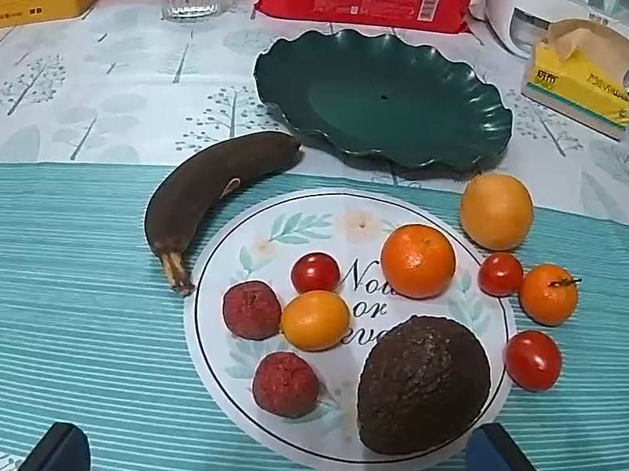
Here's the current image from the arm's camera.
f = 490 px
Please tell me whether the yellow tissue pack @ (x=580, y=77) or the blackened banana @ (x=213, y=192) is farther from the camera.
The yellow tissue pack.
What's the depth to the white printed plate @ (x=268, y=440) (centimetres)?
Depth: 23.3 centimetres.
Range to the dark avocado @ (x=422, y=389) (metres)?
Roughly 0.202 metres from the viewpoint.
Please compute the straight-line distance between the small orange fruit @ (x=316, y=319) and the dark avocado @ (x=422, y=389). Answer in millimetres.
They're about 69 millimetres apart.
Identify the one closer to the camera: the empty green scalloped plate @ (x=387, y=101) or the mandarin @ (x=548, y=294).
Should be the mandarin.
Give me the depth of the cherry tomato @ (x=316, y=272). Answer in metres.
Approximately 0.270 metres.
